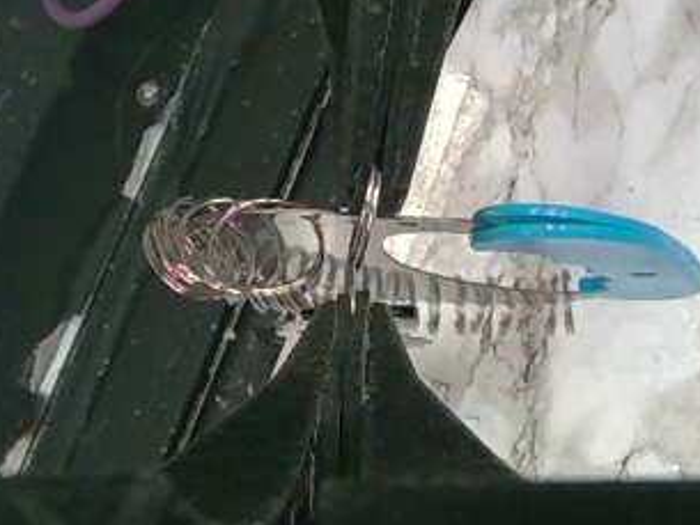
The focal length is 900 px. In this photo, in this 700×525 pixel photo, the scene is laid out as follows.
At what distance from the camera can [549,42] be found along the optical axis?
0.382 meters

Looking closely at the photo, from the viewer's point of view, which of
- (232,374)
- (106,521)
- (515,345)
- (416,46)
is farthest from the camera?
(232,374)

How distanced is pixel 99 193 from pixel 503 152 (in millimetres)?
186

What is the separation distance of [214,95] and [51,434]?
16.8 cm

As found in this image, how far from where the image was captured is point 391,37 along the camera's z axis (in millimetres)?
145

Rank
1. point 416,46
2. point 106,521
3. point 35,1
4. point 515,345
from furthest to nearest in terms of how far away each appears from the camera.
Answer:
point 35,1 → point 515,345 → point 416,46 → point 106,521

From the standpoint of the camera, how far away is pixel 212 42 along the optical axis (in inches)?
16.55

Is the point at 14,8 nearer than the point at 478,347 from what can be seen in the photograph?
No

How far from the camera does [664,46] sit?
0.370m

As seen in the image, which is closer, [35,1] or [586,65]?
[586,65]

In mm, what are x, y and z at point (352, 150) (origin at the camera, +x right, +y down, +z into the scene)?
(1, -19, 154)

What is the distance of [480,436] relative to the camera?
1.196 feet

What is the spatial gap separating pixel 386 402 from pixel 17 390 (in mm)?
352

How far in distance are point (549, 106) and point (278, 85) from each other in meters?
0.123

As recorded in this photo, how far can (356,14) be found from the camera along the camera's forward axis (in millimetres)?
144

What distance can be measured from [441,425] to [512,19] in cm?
32.5

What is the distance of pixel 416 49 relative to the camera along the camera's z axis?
0.478ft

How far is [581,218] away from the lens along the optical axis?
0.168m

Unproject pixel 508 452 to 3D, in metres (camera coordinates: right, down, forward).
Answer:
(0.063, 0.075, 0.361)

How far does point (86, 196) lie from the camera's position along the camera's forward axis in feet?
1.386

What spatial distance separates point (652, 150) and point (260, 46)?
18.2 cm

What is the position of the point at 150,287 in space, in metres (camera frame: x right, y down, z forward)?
(-0.089, 0.011, 0.410)

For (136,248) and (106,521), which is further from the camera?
(136,248)
